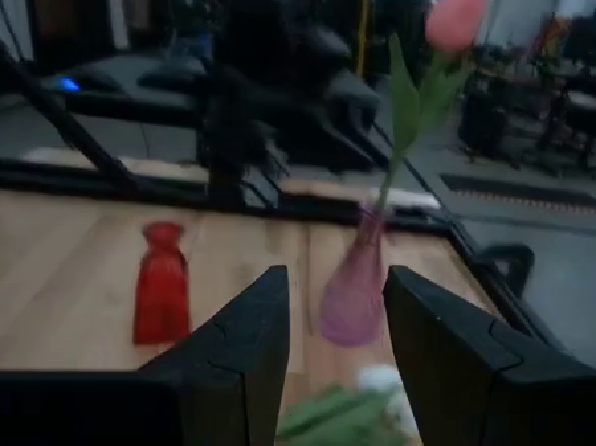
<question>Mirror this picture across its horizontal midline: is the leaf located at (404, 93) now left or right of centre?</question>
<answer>right</answer>
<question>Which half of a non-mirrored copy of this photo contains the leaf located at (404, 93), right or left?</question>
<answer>right</answer>
